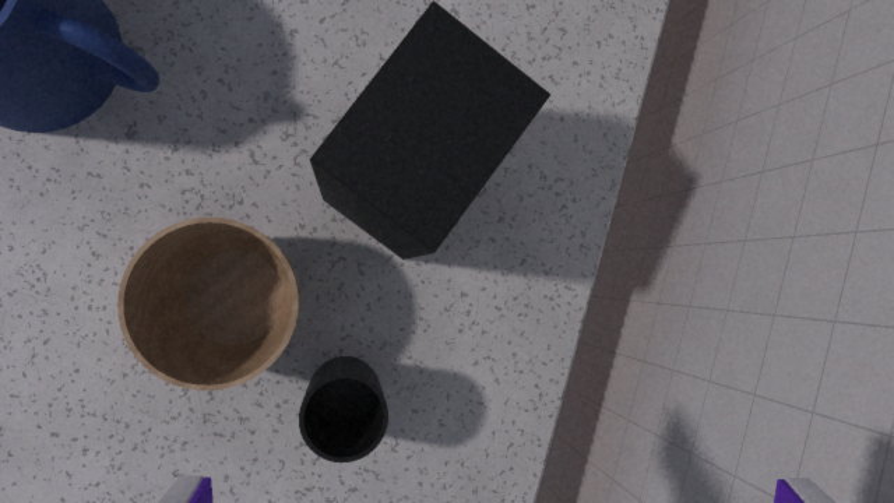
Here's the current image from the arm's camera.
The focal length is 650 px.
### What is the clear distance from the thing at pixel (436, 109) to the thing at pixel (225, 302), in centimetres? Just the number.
3.2

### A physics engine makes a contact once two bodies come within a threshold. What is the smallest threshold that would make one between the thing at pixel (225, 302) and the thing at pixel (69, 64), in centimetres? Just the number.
6.5

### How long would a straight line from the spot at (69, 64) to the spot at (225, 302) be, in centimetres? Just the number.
13.4

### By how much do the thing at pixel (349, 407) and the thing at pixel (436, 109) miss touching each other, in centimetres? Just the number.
5.9

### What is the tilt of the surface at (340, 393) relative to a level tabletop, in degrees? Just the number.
0

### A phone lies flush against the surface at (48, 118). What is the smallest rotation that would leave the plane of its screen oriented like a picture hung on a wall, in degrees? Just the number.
0

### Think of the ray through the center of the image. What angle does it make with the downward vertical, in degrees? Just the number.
9

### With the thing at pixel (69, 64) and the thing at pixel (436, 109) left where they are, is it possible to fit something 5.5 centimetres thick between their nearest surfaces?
yep

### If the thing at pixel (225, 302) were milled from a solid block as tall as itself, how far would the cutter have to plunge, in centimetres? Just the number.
6.5

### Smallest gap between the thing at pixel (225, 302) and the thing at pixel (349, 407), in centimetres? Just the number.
2.0

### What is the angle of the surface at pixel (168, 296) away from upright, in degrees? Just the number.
16

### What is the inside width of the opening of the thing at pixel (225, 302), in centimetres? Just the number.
7.1

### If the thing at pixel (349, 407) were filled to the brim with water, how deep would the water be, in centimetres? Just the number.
6.1

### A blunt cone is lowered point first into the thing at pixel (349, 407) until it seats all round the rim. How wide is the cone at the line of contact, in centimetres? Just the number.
3.5

